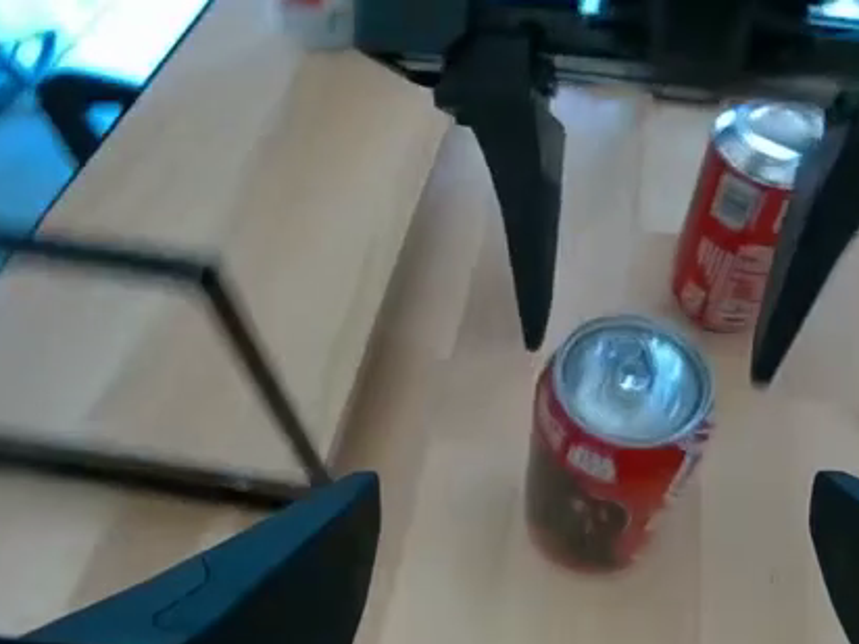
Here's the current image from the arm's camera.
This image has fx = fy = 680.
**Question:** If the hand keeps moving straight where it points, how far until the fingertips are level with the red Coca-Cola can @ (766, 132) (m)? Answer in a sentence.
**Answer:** I'd say 0.232 m.

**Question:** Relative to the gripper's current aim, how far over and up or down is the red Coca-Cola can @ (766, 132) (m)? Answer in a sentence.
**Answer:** Correction is 0.099 m to the right and 0.058 m up.

